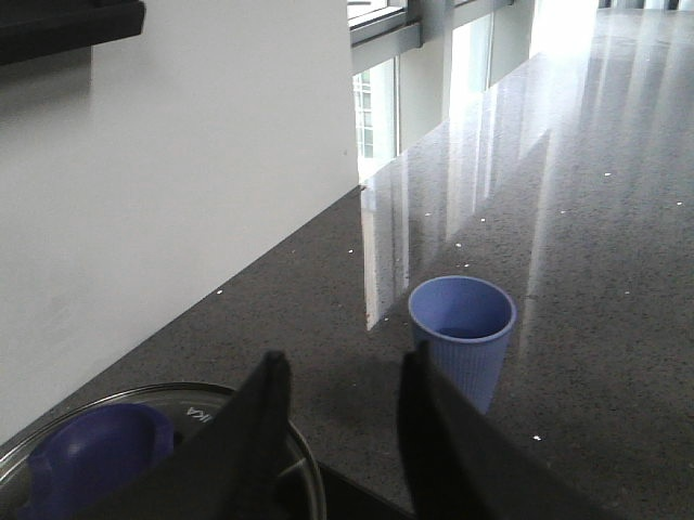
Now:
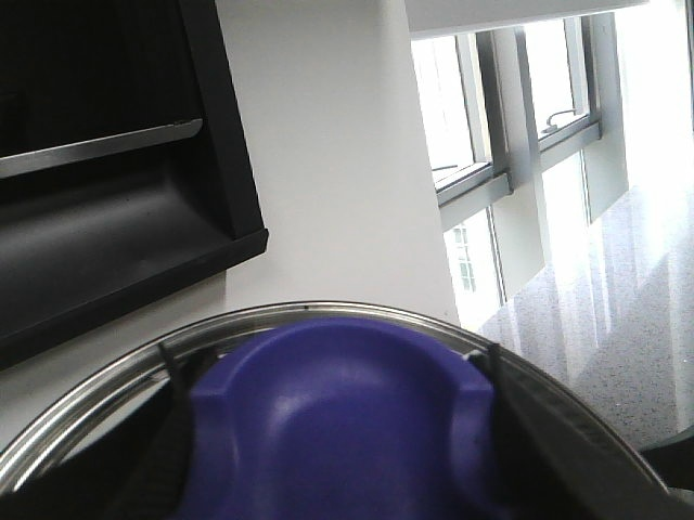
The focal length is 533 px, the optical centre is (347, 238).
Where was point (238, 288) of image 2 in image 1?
[107, 85]
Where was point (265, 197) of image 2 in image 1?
out of view
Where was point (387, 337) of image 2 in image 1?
moved
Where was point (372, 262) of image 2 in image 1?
[271, 82]
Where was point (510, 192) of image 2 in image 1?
[419, 44]
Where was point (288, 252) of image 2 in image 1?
[172, 50]
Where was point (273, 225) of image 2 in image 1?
[153, 10]
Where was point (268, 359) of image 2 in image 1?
moved
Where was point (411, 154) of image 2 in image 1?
out of view
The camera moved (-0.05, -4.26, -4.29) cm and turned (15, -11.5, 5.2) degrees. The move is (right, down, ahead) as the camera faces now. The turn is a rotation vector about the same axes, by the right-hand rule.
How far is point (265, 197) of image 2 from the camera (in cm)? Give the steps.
In image 1: out of view, so can't triangulate
Depth ≈ 56.8 cm
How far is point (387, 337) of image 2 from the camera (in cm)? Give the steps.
In image 1: it moved, so can't triangulate
Depth ≈ 11.1 cm
